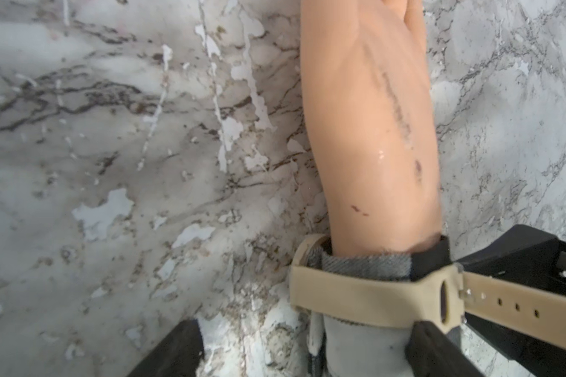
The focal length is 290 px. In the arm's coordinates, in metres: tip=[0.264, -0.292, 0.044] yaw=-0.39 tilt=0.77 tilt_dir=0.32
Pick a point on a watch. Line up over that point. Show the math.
Watch: pixel (369, 299)
Going straight down, the gripper lands at: (258, 297)
Offset right in the picture: about 0.018 m
Offset up in the picture: about 0.009 m
Picture right, in the arm's axes = (cos(yaw), sin(yaw)) = (cos(-0.39), sin(-0.39)) = (0.925, -0.380)
Picture up, in the arm's axes = (-sin(yaw), cos(yaw)) = (0.380, 0.925)
Move = offset right * picture right + offset up * picture up = 0.018 * (0.925, -0.380) + 0.009 * (0.380, 0.925) = (0.020, 0.001) m
Goal = tip + move = (0.264, -0.292) + (0.020, 0.001) = (0.284, -0.291) m
Length of the move = sqrt(0.020^2 + 0.001^2) = 0.02002 m
Lined up to begin with (within 0.02 m)? 0.02002 >= 0.02, so no
